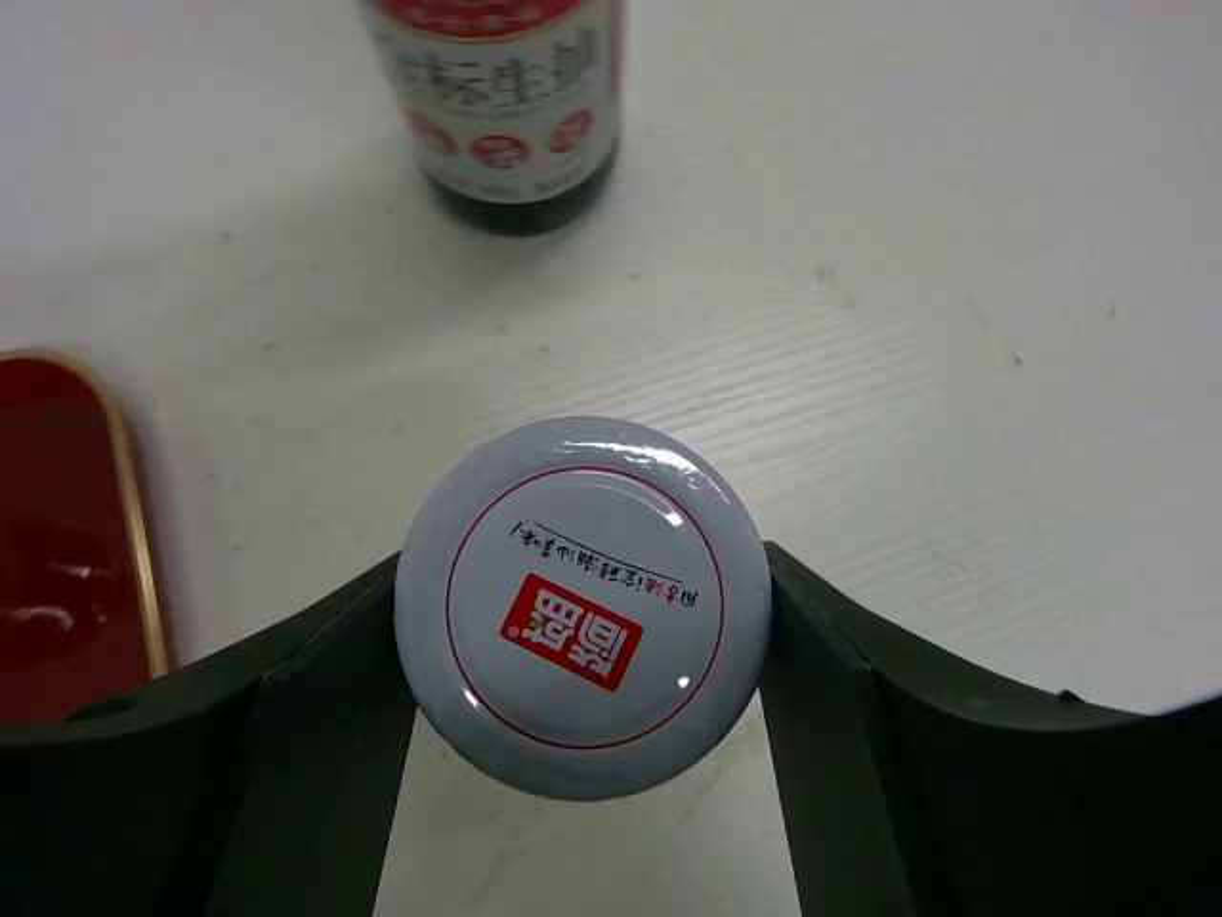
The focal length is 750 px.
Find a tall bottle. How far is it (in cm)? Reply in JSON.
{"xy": [506, 85], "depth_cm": 16.7}
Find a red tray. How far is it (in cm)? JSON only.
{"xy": [83, 635], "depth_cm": 21.5}
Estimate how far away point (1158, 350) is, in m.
0.24
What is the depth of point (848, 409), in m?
0.23
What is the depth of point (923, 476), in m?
0.23
